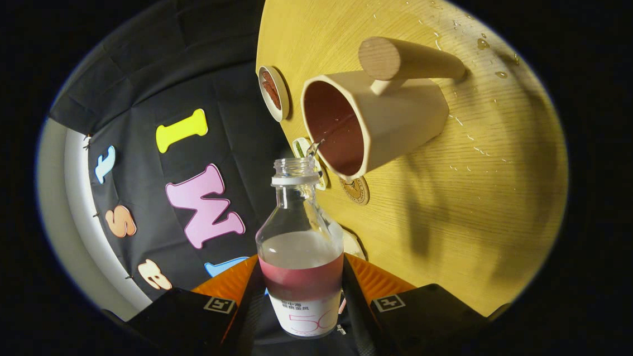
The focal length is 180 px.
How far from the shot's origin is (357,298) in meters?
0.08

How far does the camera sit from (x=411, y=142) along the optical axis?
0.13 metres

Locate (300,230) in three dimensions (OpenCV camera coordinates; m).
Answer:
(-0.010, 0.036, 0.104)

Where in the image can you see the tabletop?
(474,196)

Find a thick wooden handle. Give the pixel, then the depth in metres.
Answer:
[407, 59], 0.049 metres

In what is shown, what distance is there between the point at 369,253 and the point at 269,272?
1.249 feet

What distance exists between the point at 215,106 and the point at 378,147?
34.42 inches

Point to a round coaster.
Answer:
(274, 93)

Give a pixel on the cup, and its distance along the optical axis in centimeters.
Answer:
(374, 121), 9.7 centimeters

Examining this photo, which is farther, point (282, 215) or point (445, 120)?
point (445, 120)

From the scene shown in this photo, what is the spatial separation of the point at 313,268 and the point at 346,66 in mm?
276

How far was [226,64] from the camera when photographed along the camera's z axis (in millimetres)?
724

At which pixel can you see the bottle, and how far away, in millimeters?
[301, 252], 98 millimeters

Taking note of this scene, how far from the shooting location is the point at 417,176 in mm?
203

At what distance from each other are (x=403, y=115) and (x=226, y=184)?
0.73m

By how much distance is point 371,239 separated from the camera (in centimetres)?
37.6

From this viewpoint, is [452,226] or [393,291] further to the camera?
[452,226]

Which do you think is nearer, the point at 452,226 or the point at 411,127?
the point at 411,127

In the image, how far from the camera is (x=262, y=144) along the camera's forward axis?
74.5cm

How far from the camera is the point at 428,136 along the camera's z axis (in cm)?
13.7

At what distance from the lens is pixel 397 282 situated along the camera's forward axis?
8.8 centimetres

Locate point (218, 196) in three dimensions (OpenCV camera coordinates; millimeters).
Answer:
(-403, 85, 675)
